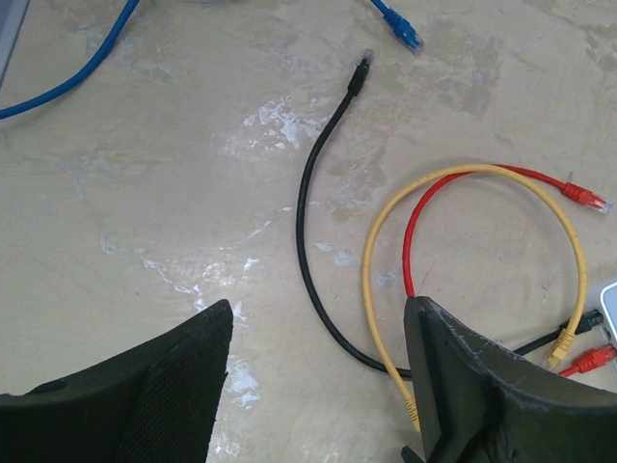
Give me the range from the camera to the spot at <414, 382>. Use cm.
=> ~12.9 centimeters
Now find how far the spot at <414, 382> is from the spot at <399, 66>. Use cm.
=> ~30.1 centimeters
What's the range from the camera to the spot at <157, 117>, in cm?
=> ~34.4 centimeters
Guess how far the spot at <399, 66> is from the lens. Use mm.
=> ~356 millimeters
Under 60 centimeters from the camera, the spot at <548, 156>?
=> yes
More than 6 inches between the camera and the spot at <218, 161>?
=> yes
